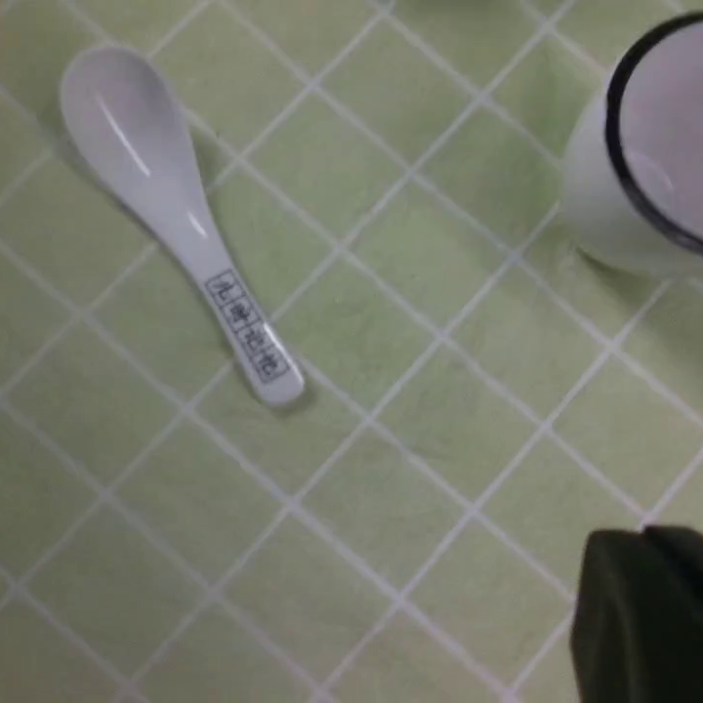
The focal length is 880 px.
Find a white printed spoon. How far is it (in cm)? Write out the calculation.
Location: (184, 216)
Edges: (84, 52), (289, 405)
Apparent span = √((289 - 84)² + (405 - 52)²) = 408 px
Actual span ≈ 13.4 cm
Depth = focal length × actual span / apparent span = 880 × 13.4 / 408 = 28.9 cm
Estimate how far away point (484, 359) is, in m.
0.314
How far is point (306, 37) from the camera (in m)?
0.330
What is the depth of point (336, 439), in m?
0.306
